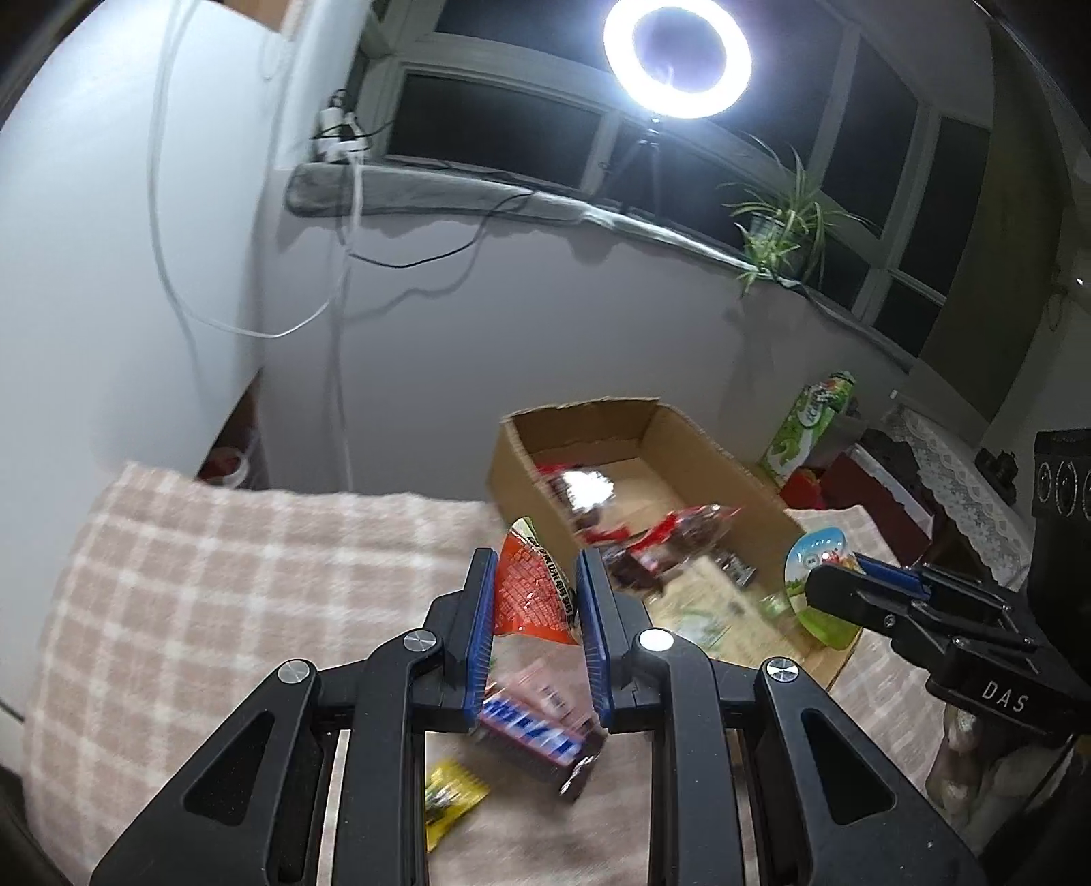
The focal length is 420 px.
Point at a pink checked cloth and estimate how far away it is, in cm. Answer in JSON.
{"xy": [204, 580], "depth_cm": 18.2}
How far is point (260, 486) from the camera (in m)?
0.676
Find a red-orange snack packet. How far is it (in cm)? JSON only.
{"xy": [534, 591], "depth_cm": 10.6}
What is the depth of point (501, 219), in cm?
52.9
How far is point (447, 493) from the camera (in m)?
0.827
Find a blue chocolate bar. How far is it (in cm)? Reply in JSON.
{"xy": [532, 733], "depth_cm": 16.3}
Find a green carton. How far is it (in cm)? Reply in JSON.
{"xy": [811, 425], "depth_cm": 83.4}
